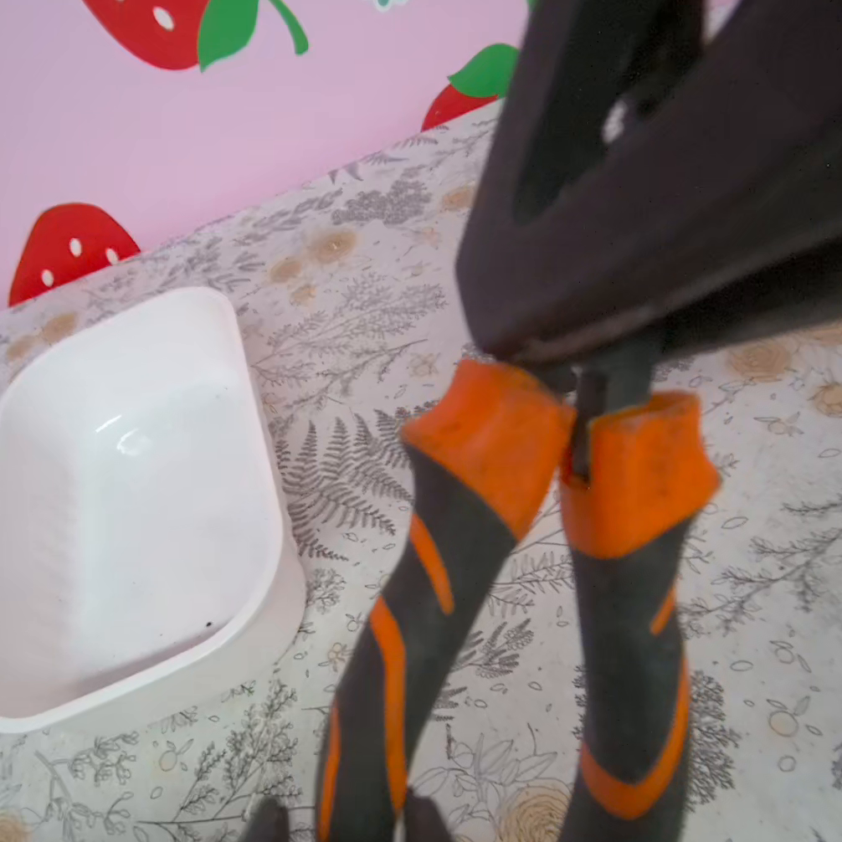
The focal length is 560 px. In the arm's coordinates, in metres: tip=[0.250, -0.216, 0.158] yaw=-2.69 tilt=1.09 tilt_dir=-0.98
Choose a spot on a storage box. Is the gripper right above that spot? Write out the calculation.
Storage box: at (117, 499)
Where the gripper would land: (363, 817)
Error right in the picture ≈ -0.197 m
Error up in the picture ≈ 0.189 m
Picture right, in the arm's axes = (cos(yaw), sin(yaw)) = (cos(-2.69), sin(-2.69)) = (-0.900, -0.436)
Picture up, in the arm's axes = (-sin(yaw), cos(yaw)) = (0.436, -0.900)
Move = error right × picture right + error up × picture up = -0.197 × (-0.900, -0.436) + 0.189 × (0.436, -0.900) = (0.260, -0.084) m
New position = tip + move = (0.250, -0.216) + (0.260, -0.084) = (0.510, -0.300) m
Distance to move = √(0.260² + (-0.084)²) = 0.273 m
Lined up (within 0.02 m)? 0.273 ≥ 0.02, so no
